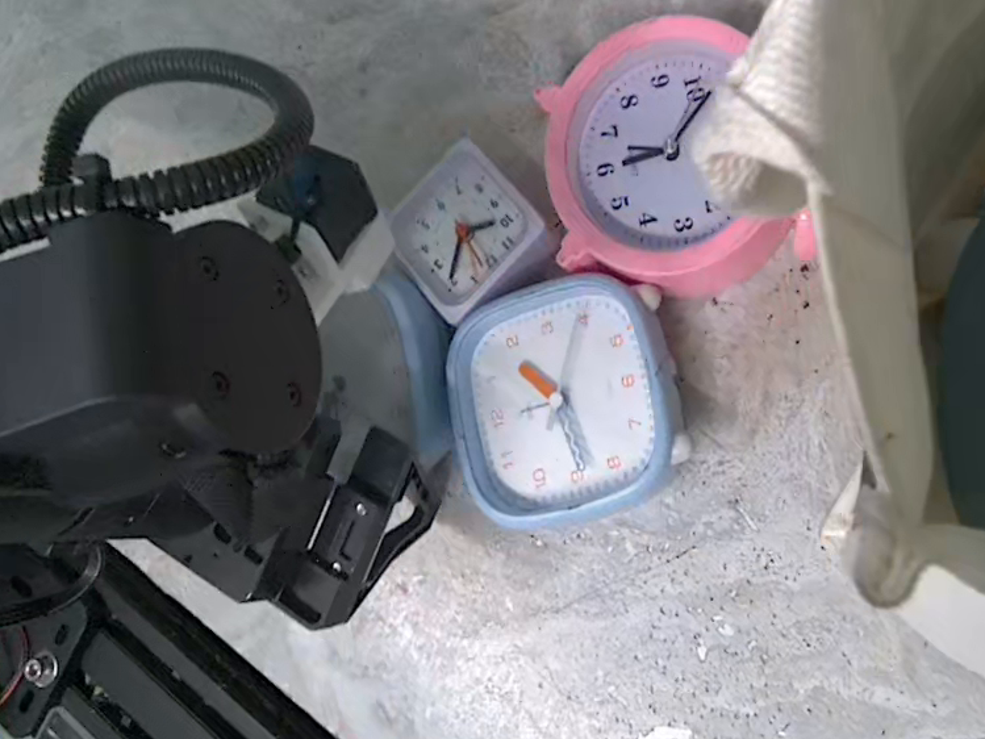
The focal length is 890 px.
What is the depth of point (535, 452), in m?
0.37
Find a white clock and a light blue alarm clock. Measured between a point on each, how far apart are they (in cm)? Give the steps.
White clock: pixel (476, 238), depth ≈ 40.2 cm
Light blue alarm clock: pixel (572, 447), depth ≈ 36.1 cm
Gap across the image ≈ 9.3 cm
Depth gap = 40.2 − 36.1 = 4.1 cm
Straight-line distance = √(gap across the image² + depth gap²) = √(9.3² + 4.1²) = 10.2 cm
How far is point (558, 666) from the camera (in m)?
0.38
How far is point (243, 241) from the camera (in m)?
0.23
